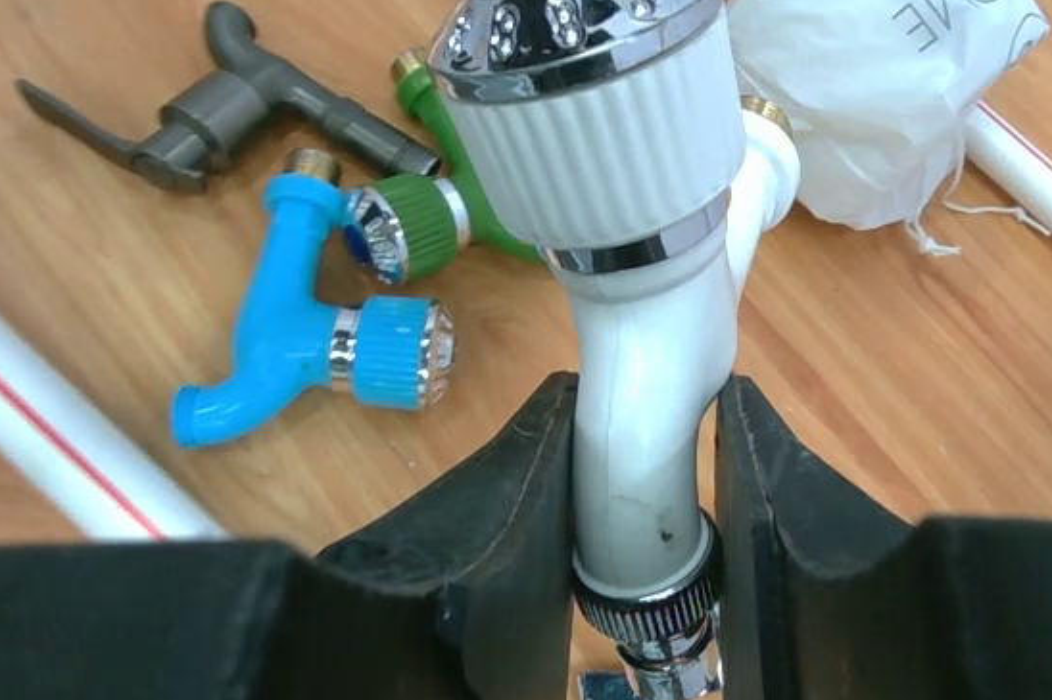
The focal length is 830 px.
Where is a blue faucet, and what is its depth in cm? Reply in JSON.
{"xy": [375, 350], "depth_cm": 26.3}
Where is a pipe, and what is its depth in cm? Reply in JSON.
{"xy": [114, 493], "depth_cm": 23.1}
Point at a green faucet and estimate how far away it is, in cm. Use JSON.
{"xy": [419, 215], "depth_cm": 28.5}
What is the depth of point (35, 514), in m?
0.24
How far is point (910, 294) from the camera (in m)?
0.39
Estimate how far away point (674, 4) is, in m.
0.09
